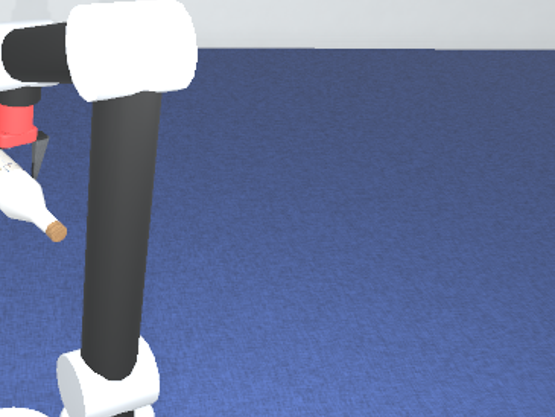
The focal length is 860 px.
1. I'd like the distance from the camera to the point at (x=72, y=218).
About 1.89 m
2. Say the depth of the bottle at (x=6, y=184).
About 1.42 m
3. what depth is the point at (x=123, y=93) at
About 0.96 m
4. If I'm looking through this camera, how far away is the point at (x=5, y=370)?
About 1.39 m
5. Guess how far the point at (x=82, y=239) is from the lens.
About 1.81 m
6. How much distance lies between the bottle at (x=6, y=184) and the point at (x=79, y=375), point to point?
About 0.41 m
7. Camera distance of the point at (x=79, y=375)?
About 1.18 m
8. Along the viewing direction, how far away is the point at (x=34, y=369)?
About 1.41 m
